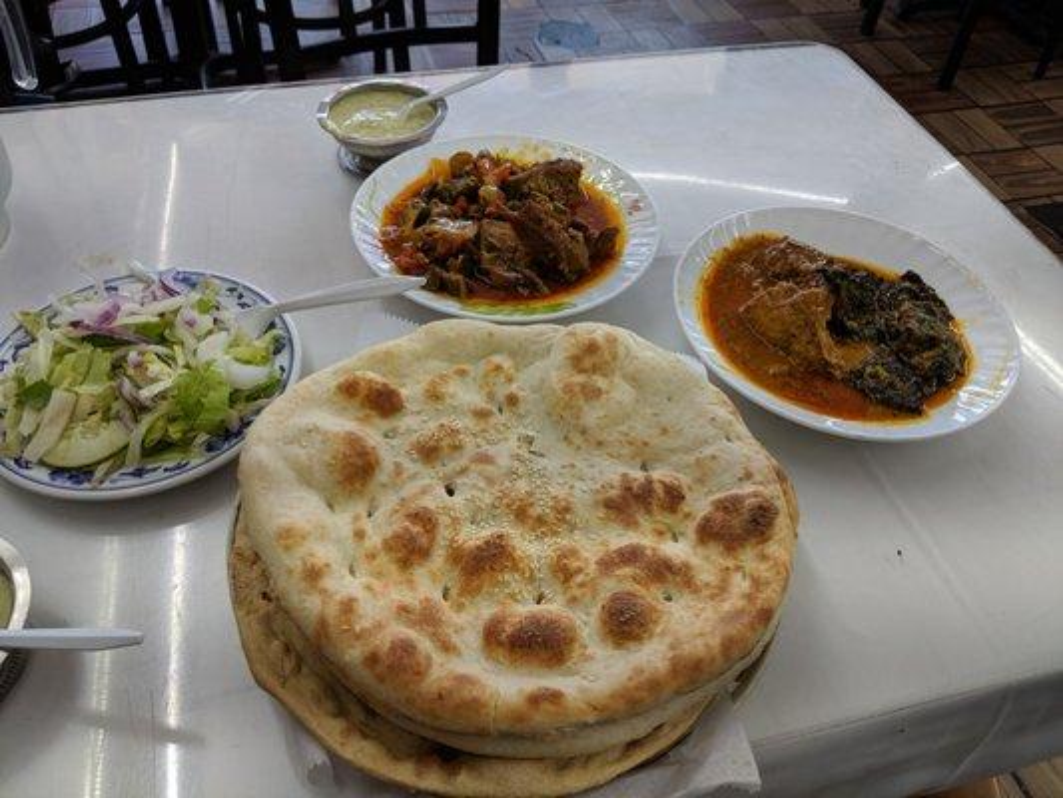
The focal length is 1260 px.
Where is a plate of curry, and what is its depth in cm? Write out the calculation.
Location: (846, 324)
Endpoints: (679, 268), (1014, 380)
Apparent size = √((1014 - 679)² + (380 - 268)²) = 353 px
True size ≈ 24.1 cm
Distance from the camera = focal length × true size / apparent size = 1260 × 24.1 / 353 = 86.0 cm
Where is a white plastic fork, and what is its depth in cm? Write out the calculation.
Location: (324, 300)
Endpoints: (234, 322), (423, 278)
Apparent size = √((423 - 234)² + (322 - 278)²) = 194 px
True size ≈ 13.0 cm
Distance from the camera = focal length × true size / apparent size = 1260 × 13.0 / 194 = 84.4 cm
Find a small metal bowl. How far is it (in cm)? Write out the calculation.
Location: (377, 146)
Endpoints: (332, 136), (445, 110)
Apparent size = √((445 - 332)² + (136 - 110)²) = 116 px
True size ≈ 9.3 cm
Distance from the camera = focal length × true size / apparent size = 1260 × 9.3 / 116 = 101.0 cm
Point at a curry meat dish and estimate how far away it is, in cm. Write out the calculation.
Location: (832, 330)
Endpoints: (703, 284), (962, 378)
Apparent size = √((962 - 703)² + (378 - 284)²) = 276 px
True size ≈ 18.8 cm
Distance from the camera = focal length × true size / apparent size = 1260 × 18.8 / 276 = 85.8 cm
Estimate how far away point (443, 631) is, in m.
0.65
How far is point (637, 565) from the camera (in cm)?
67.0
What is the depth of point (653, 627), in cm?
64.7
